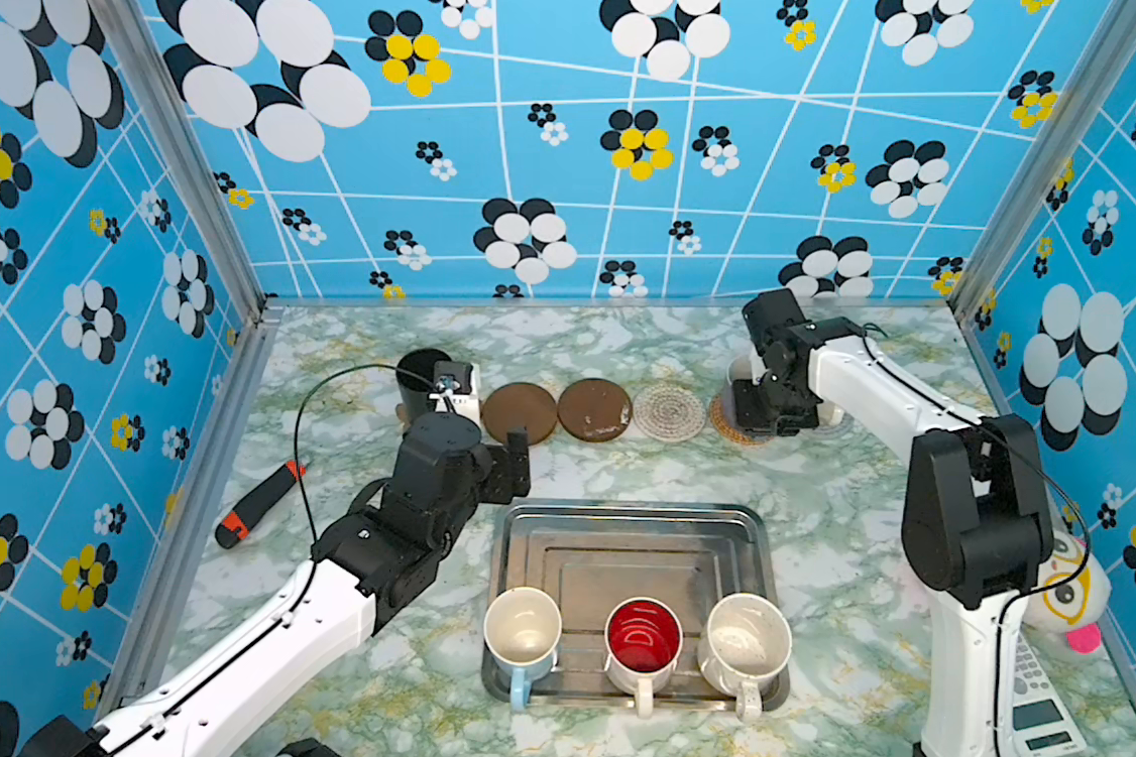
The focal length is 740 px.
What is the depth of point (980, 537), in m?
0.56
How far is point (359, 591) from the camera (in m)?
0.54
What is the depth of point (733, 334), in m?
1.19
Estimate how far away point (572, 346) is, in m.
1.18
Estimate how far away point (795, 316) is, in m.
0.84
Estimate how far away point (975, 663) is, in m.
0.60
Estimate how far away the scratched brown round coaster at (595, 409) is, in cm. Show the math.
Edge pixels: (558, 409), (632, 409)
Real size ≈ 10.7 cm
Apparent size = 632 - 558 = 74 px
Depth = focal length * real size / apparent size = 740 * 10.7 / 74 = 107.0 cm
